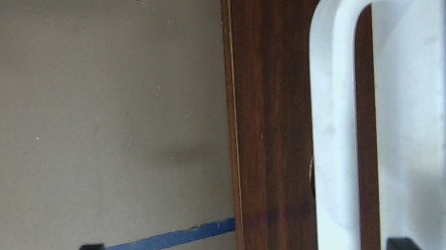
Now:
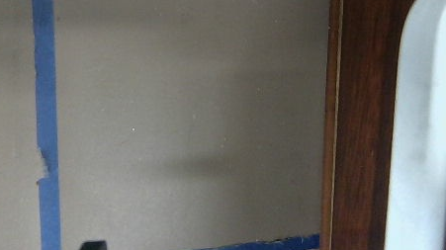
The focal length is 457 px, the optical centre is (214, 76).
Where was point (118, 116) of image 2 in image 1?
[20, 127]
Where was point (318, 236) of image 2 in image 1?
[234, 219]
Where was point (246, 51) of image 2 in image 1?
[143, 53]
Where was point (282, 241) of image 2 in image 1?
[198, 228]
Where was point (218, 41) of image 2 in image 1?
[113, 46]
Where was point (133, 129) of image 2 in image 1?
[37, 138]
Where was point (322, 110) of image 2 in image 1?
[225, 101]
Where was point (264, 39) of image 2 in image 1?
[160, 39]
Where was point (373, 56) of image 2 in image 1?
[254, 48]
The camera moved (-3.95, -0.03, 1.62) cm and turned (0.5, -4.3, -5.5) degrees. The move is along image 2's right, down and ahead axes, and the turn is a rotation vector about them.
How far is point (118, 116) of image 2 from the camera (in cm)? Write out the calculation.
In image 1: (20, 127)
Lens distortion: small
With the camera's turn undone = (20, 127) rotated by (-0.5, 4.3, 5.5) degrees = (55, 113)
Parallax in x = 55 − 118 = -63 px
Pixels from centre = 55 − 214 = -159 px
Depth = (focal length × move right − pixels from centre × move ahead) / parallax = (457 × (-3.95) − (-159) × 1.62) / (-63) = (-1805.15 − (-257.58)) / (-63) = -1547.57 / (-63) = 24.6 cm
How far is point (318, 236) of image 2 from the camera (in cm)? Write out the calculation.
In image 1: (234, 219)
Lens distortion: small
With the camera's turn undone = (234, 219) rotated by (-0.5, 4.3, 5.5) degrees = (254, 227)
Parallax in x = 254 − 318 = -64 px
Pixels from centre = 254 − 214 = 40 px
Depth = (focal length × move right − pixels from centre × move ahead) / parallax = (457 × (-3.95) − 40 × 1.62) / (-64) = (-1805.15 − 64.8) / (-64) = -1869.95 / (-64) = 29.2 cm
